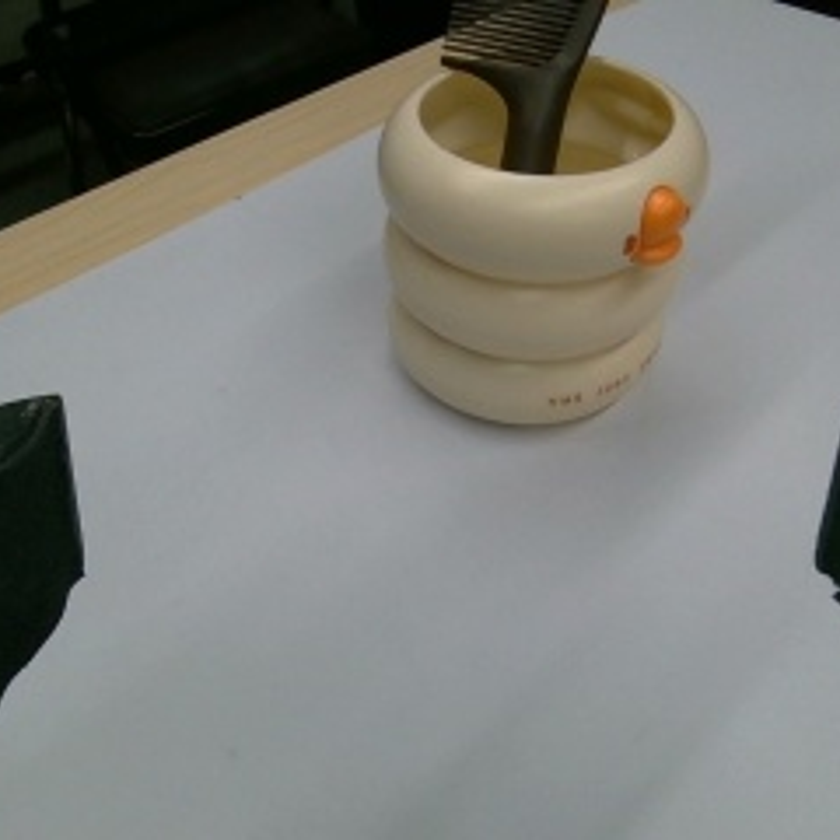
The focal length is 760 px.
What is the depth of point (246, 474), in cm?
27.1
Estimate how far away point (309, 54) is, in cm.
102.2
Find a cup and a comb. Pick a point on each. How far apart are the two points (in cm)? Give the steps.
Cup: pixel (533, 257), depth ≈ 21.7 cm
Comb: pixel (516, 43), depth ≈ 24.5 cm
Gap in the image plane ≈ 7.5 cm
Depth gap = 24.5 − 21.7 = 2.8 cm
Straight-line distance = √(gap in the image plane² + depth gap²) = √(7.5² + 2.8²) = 8.0 cm
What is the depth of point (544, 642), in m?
0.225
